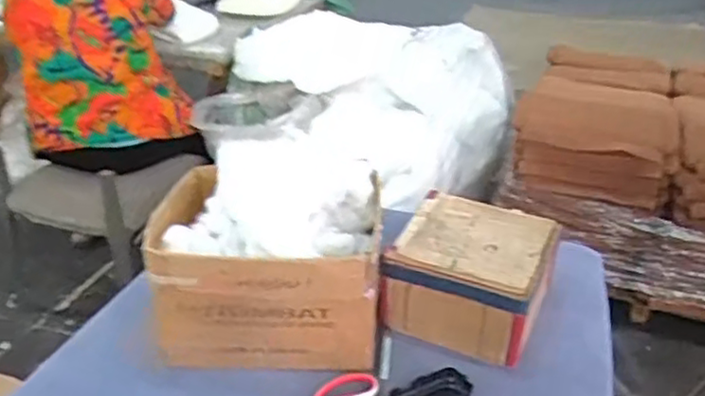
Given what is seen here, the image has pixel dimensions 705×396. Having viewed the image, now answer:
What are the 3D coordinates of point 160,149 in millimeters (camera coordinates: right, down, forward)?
(-620, -158, 2212)

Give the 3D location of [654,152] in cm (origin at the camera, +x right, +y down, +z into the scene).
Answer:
(77.6, -11.8, 176.0)

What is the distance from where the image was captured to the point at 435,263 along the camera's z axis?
967 millimetres

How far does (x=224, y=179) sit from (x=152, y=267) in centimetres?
16.8

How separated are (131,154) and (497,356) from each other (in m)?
1.519

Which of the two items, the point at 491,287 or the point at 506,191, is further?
the point at 506,191

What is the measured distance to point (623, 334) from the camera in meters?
2.053

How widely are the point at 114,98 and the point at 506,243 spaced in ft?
4.825

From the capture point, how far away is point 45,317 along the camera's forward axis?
2334 millimetres

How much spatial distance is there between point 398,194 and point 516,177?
1.168ft

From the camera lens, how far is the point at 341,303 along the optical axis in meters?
0.887

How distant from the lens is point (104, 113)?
7.082 feet

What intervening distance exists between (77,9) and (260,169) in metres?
1.391

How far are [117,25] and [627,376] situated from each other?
1.878 m

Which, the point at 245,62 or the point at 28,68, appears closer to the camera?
the point at 28,68

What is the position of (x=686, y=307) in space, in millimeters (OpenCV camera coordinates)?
(980, 321, 2008)

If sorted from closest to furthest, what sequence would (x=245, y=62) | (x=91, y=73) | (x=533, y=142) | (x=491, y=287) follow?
(x=491, y=287), (x=533, y=142), (x=91, y=73), (x=245, y=62)

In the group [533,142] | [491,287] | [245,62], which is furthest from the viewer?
[245,62]

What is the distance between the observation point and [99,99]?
6.969 ft

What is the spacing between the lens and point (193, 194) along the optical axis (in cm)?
107.7

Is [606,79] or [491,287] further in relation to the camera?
[606,79]

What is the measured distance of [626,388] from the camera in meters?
1.999

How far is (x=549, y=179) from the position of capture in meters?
1.960
